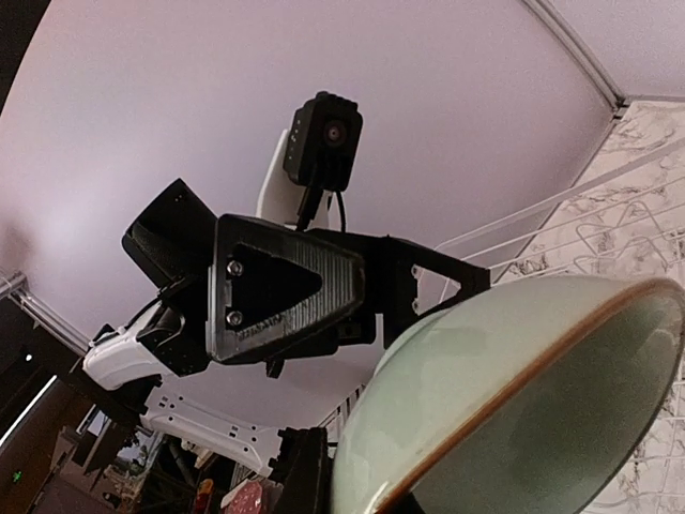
Operator: What's the additional depth of the spot at pixel (18, 257) compared with the spot at pixel (242, 283)?
Robot: About 42.7 cm
Operator: What is the distance between the camera and the spot at pixel (549, 57)?
Robot: About 48.7 cm
Operator: How far does the camera sit from the spot at pixel (566, 209)?
Robot: About 47.5 cm
Operator: How much more remote from the camera is the spot at pixel (40, 66) than the spot at pixel (289, 252)?
Robot: About 32.3 cm
Operator: Find the depth of the spot at pixel (531, 87).
Robot: About 50.5 cm
Operator: For the log: distance between the spot at pixel (18, 257) and the spot at pixel (566, 209)?
Robot: About 102.2 cm
